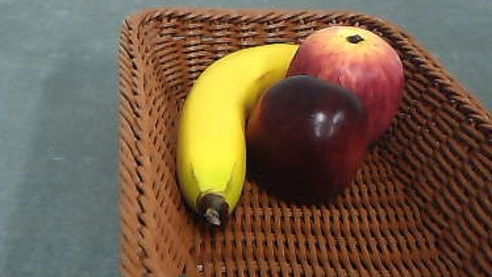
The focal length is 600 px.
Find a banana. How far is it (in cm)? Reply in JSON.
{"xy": [221, 99], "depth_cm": 33.8}
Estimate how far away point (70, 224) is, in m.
0.32
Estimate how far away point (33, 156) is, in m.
0.37
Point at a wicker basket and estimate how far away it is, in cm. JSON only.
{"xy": [434, 271], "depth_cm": 28.9}
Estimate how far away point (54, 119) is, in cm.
41.2
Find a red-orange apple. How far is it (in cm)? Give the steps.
Pixel: (346, 56)
Endpoints: (309, 35), (398, 108)
Size in the image = √((398 - 309)² + (108 - 35)²) = 115 px
True size ≈ 6.7 cm
Depth = focal length · true size / size in the image = 600 · 6.7 / 115 = 35.0 cm
